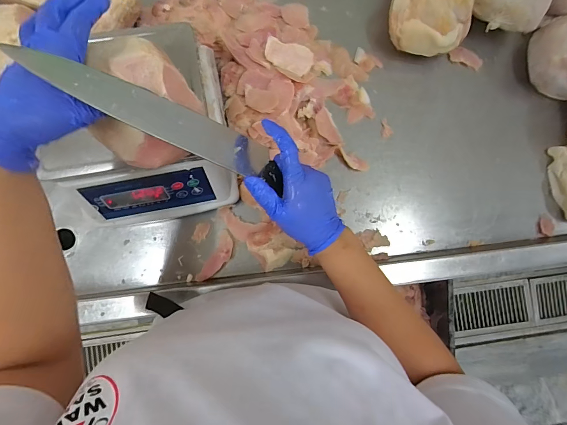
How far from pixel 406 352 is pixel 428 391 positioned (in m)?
0.043

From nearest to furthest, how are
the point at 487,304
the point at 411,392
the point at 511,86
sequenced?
1. the point at 411,392
2. the point at 511,86
3. the point at 487,304

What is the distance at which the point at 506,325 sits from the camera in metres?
1.396

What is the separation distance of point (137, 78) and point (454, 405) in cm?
40.9

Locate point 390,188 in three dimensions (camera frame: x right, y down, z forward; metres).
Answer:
(0.186, -0.043, 0.559)

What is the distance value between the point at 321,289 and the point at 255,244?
13.2cm

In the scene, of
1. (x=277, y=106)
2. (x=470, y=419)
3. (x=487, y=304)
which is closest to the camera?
(x=470, y=419)

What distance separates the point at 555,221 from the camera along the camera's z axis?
1.774 feet

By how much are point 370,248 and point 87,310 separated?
17.36 inches

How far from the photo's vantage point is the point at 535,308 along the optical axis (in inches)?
55.23

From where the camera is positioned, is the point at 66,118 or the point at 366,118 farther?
the point at 366,118

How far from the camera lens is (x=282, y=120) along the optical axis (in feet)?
1.714

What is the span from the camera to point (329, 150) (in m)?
0.553

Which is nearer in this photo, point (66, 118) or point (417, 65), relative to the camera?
point (66, 118)

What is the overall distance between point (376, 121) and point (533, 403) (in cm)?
151.8

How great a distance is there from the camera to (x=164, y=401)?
219mm

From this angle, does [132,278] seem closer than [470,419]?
No

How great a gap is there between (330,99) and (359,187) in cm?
16.2

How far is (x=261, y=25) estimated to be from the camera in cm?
55.2

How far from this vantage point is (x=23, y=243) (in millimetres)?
300

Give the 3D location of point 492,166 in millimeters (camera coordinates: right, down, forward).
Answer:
(371, -83, 560)

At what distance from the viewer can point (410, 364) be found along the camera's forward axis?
0.347 meters

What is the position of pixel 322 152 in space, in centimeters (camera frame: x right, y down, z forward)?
(6.8, -10.3, 55.2)
